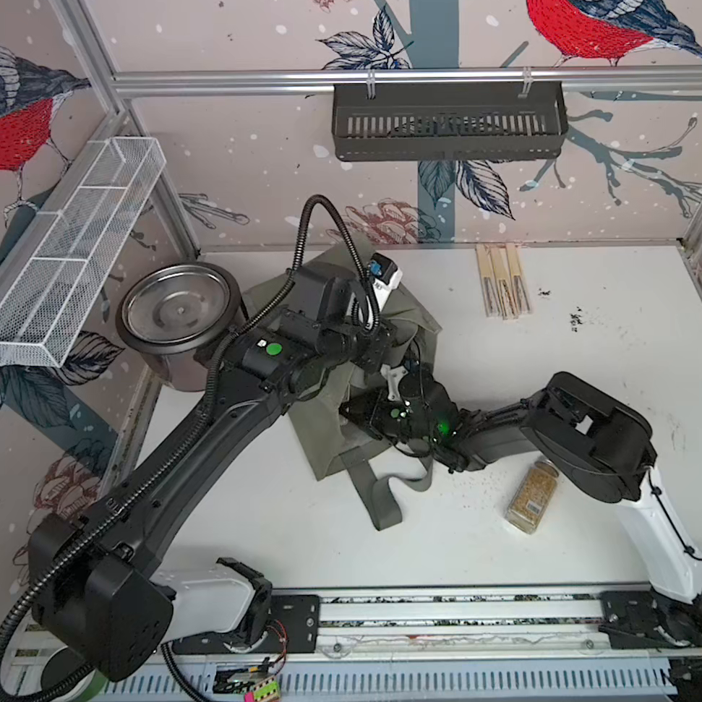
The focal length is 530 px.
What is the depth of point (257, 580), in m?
0.659
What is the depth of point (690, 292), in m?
1.156
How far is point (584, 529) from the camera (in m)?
0.830
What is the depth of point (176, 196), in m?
1.158
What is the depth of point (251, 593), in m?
0.640
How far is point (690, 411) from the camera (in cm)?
96.1
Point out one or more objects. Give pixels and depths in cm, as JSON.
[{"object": "pink circuit board", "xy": [259, 691], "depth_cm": 67.7}, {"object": "white wire mesh basket", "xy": [91, 221], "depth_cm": 84.5}]
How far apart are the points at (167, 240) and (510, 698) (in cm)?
107.8
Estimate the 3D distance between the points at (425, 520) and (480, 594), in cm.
13.2
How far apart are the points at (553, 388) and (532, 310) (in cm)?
50.6
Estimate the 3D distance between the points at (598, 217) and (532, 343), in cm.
37.7
